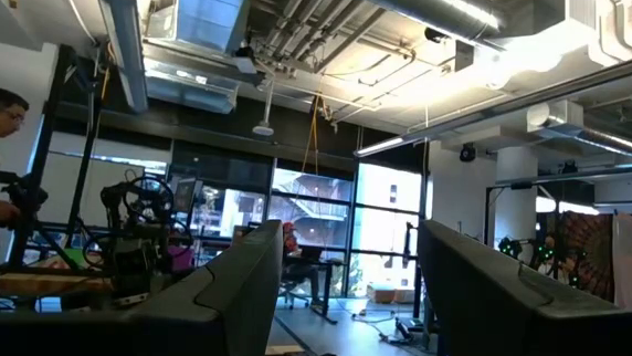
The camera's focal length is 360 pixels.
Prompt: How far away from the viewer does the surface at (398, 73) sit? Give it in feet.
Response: 12.1 feet

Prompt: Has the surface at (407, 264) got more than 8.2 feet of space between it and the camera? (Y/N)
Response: Y

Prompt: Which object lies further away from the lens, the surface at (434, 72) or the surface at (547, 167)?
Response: the surface at (547, 167)

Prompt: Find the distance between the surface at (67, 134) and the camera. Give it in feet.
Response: 10.8 feet

